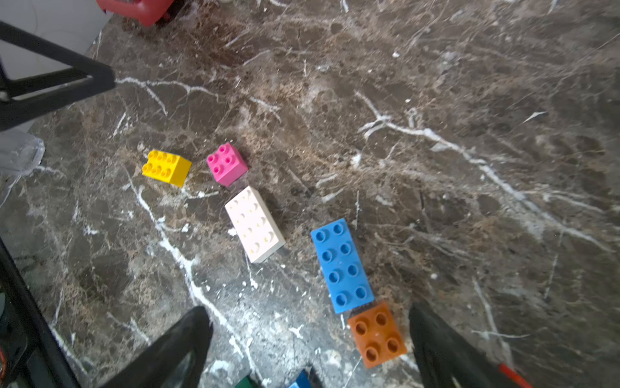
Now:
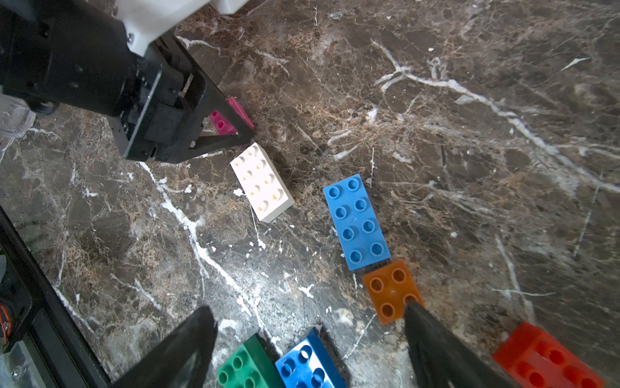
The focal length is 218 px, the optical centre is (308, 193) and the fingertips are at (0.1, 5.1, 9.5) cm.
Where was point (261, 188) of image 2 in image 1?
[253, 230]
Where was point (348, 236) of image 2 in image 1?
[334, 279]
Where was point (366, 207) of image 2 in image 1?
[350, 251]
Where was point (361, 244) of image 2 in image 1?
[346, 288]
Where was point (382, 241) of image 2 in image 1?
[365, 285]
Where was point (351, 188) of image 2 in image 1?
[336, 233]
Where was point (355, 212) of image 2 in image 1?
[340, 255]
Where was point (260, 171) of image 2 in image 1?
[252, 215]
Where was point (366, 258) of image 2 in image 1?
[351, 301]
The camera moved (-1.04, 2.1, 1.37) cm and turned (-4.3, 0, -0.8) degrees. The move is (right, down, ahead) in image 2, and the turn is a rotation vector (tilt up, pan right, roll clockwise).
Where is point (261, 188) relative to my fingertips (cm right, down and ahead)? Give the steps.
Match in image 1: (253, 230)
Lens distortion: small, but non-square pixels can throw off triangulation
Estimated depth ≈ 19.5 cm
Right of the camera = (x − centre x) × depth / focal length = (261 − 308) × 19.5 / 218 = -4.2 cm
Down from the camera = (y − centre y) × depth / focal length = (188 − 193) × 19.5 / 218 = -0.4 cm
From the fingertips = (right, down, depth) − fingertips = (-4.2, -0.4, 19.5) − (0.1, 5.1, 9.5) = (-4.3, -5.5, 10.0) cm
Between the fingers? no
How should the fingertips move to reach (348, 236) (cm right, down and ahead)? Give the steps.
Match in image 1: (334, 279)
Lens distortion: small, but non-square pixels can throw off triangulation
Estimated depth ≈ 16.5 cm
Right of the camera ≈ 3.0 cm
Down from the camera ≈ 3.0 cm
From the fingertips = (right, down, depth) − fingertips = (3.0, 3.0, 16.5) − (0.1, 5.1, 9.5) = (2.9, -2.1, 7.0) cm
Between the fingers? no
